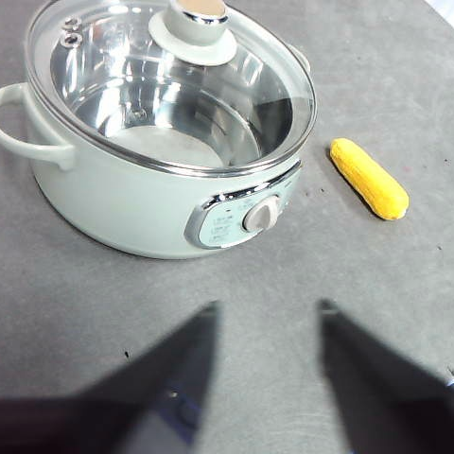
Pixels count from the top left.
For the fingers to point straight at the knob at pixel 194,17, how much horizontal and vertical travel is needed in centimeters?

About 5.4 centimeters to the left and 10.5 centimeters up.

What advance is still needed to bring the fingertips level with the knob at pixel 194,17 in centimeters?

23.1 centimeters from the fingertips.

